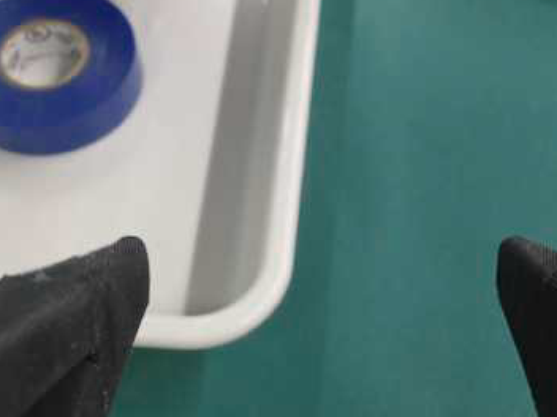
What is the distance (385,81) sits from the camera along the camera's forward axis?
424mm

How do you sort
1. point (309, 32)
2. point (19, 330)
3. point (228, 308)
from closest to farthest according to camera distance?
point (19, 330) → point (228, 308) → point (309, 32)

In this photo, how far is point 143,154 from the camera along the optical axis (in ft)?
1.342

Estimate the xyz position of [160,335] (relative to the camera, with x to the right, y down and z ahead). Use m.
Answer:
(-0.037, 0.040, 0.320)

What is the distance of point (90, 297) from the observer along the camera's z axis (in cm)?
13.9

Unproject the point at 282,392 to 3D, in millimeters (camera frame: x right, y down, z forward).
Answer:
(1, 65, 352)

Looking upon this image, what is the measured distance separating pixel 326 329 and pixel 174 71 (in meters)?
0.137

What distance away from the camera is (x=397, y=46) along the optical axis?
43.4 centimetres

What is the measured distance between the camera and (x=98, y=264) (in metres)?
0.146

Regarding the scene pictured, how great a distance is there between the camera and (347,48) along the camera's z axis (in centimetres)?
43.4

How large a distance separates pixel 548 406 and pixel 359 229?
0.811 feet

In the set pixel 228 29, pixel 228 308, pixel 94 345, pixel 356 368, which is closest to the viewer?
pixel 94 345

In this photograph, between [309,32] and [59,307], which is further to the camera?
[309,32]

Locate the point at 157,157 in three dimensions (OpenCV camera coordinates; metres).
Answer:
(-0.049, -0.021, 0.408)

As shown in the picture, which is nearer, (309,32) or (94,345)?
(94,345)

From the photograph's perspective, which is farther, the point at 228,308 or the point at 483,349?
the point at 483,349

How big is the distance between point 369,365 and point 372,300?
0.085 feet

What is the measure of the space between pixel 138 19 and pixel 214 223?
0.369 ft

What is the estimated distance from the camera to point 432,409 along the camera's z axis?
346 millimetres

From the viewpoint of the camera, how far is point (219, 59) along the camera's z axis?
434 mm

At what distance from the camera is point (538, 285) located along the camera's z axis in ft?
0.457

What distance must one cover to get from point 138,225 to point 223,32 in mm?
103

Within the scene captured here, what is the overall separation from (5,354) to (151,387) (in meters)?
0.247
